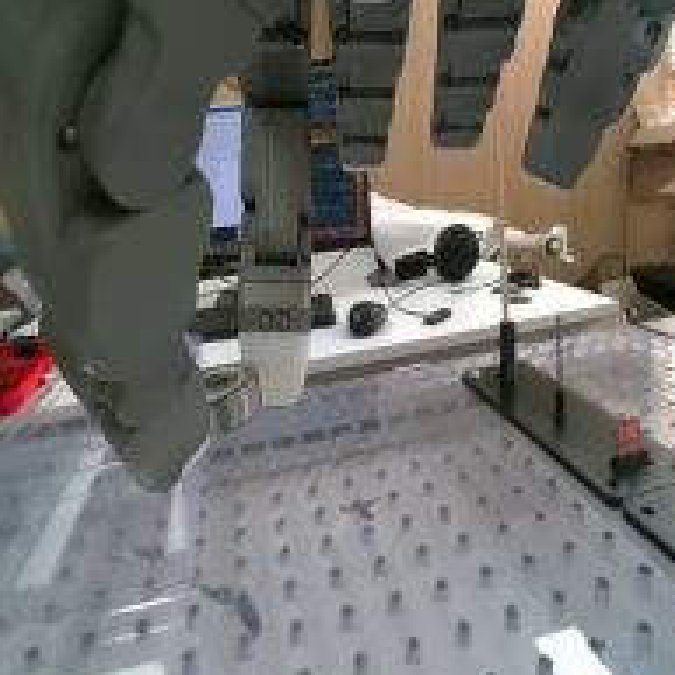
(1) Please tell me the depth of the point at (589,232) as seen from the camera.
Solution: 120.0 in
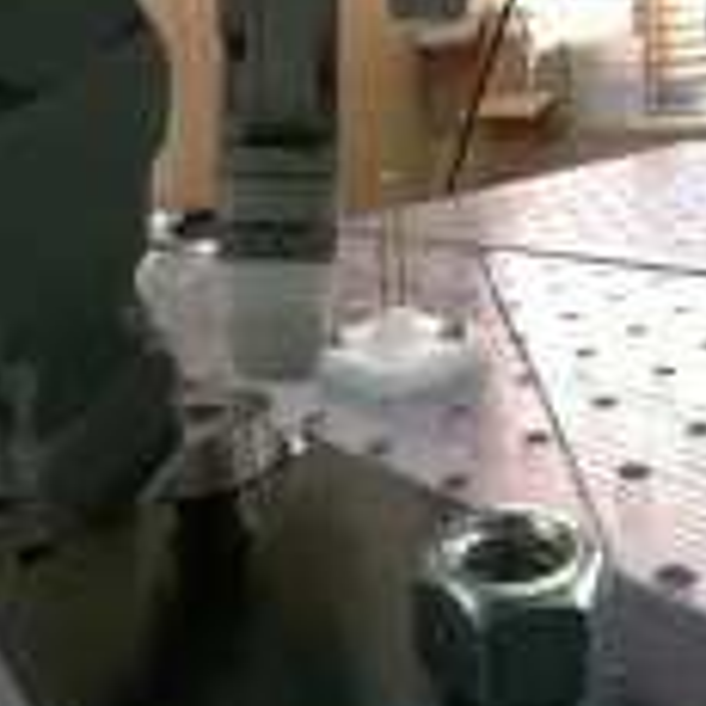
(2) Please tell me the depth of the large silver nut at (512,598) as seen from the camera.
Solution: 3.2 in
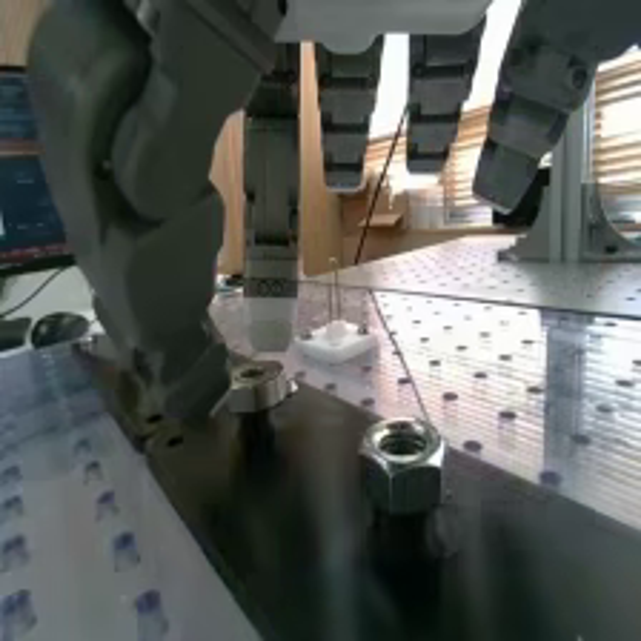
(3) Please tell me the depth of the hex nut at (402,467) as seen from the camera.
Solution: 3.2 in
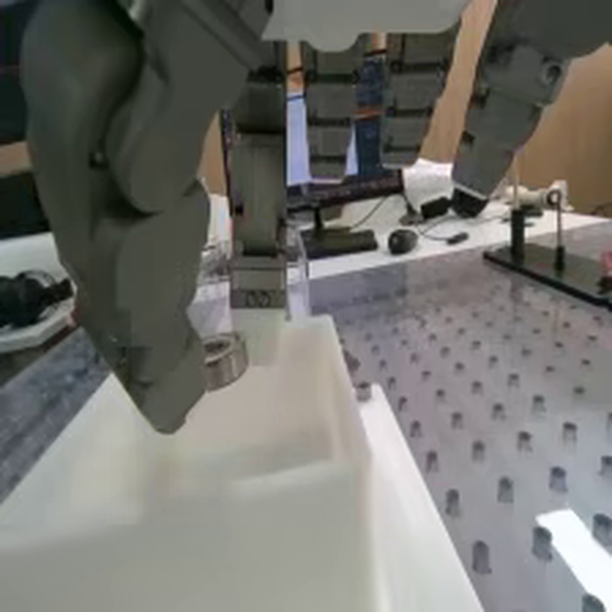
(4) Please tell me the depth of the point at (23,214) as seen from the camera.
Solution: 41.9 in
